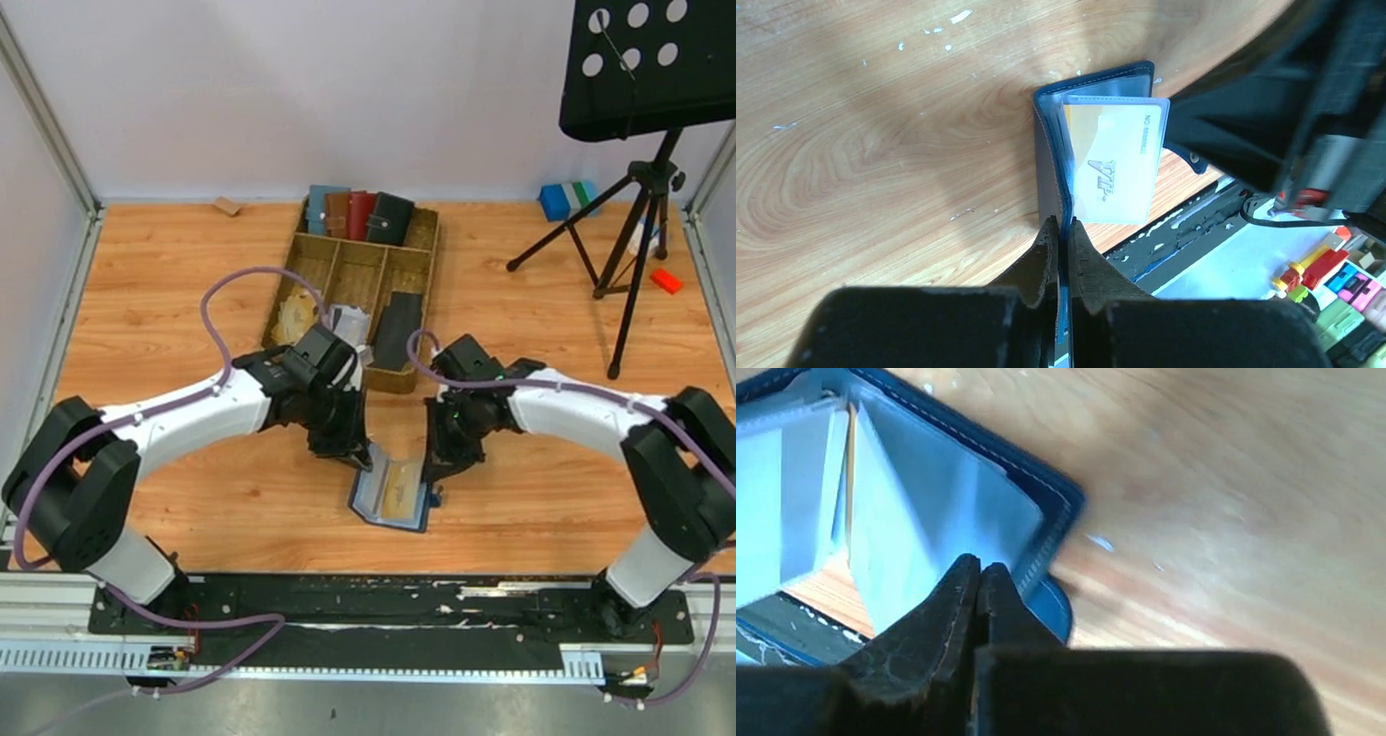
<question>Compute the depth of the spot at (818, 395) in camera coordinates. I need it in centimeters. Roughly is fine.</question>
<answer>13 centimetres</answer>
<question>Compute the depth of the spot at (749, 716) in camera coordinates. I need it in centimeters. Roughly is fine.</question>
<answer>3 centimetres</answer>
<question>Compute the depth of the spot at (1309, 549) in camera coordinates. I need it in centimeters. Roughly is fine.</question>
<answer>13 centimetres</answer>
